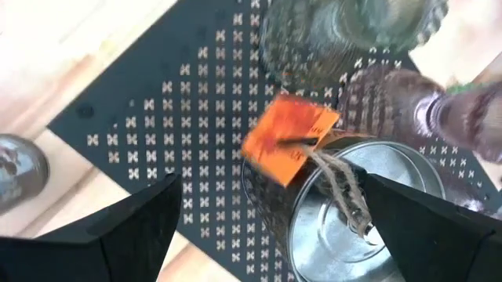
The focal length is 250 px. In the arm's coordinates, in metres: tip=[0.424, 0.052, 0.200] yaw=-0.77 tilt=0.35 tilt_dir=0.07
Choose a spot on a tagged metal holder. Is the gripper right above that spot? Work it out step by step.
Tagged metal holder: at (357, 219)
Where the gripper would land: (276, 187)
Gap right in the picture ≈ 0.032 m
Gap up in the picture ≈ -0.013 m
Picture right, in the arm's axes = (cos(yaw), sin(yaw)) = (cos(-0.77), sin(-0.77)) = (0.718, -0.696)
Picture up, in the arm's axes = (-sin(yaw), cos(yaw)) = (0.696, 0.718)
Move = gap right × picture right + gap up × picture up = 0.032 × (0.718, -0.696) + (-0.013) × (0.696, 0.718) = (0.014, -0.032) m
New position = tip + move = (0.424, 0.052) + (0.014, -0.032) = (0.438, 0.020) m
Distance to move = √(0.014² + (-0.032)²) = 0.035 m
Lined up (within 0.02 m)? 0.035 ≥ 0.02, so no
